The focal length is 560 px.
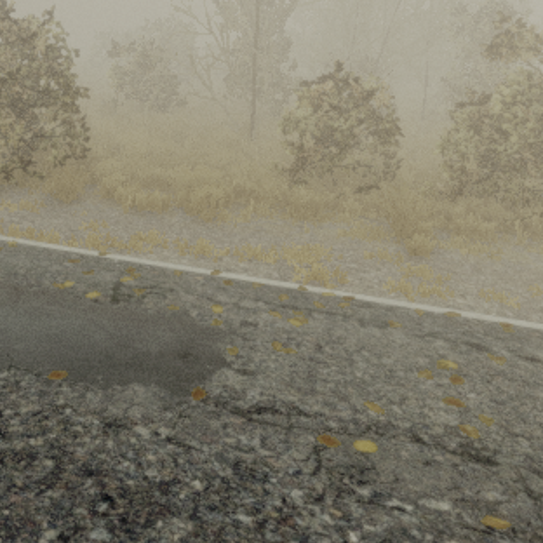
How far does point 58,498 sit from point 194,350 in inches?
71.5

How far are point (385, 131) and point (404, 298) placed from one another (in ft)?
14.3

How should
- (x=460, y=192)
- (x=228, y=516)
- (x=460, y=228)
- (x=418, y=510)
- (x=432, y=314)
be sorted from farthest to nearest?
(x=460, y=192) → (x=460, y=228) → (x=432, y=314) → (x=418, y=510) → (x=228, y=516)

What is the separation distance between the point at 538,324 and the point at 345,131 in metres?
5.67

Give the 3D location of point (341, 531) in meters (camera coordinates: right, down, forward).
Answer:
(0.33, 1.36, 3.48)

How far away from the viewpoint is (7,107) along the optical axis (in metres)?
8.84

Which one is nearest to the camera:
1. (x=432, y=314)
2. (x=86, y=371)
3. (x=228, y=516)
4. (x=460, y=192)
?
(x=228, y=516)

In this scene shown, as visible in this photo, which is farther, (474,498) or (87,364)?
(87,364)

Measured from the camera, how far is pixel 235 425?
414 cm

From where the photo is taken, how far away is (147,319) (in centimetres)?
535

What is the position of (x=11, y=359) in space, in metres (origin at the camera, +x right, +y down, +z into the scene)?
(-2.14, 0.71, 4.45)

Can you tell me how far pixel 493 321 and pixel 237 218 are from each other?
3918 millimetres

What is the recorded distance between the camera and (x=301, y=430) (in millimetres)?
4191

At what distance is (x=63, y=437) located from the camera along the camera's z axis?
3770 millimetres

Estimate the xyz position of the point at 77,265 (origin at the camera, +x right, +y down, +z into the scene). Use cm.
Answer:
(-230, -8, 638)

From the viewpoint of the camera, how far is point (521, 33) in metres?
9.65

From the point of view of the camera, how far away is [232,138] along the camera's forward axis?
13.6m

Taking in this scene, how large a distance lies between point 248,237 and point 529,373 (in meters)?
4.01

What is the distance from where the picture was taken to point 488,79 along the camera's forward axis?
52.5 feet

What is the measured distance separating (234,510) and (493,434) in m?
1.98

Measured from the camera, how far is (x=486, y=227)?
8.84 m

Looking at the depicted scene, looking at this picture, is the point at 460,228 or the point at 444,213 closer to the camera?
the point at 460,228

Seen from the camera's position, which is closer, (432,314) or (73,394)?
(73,394)
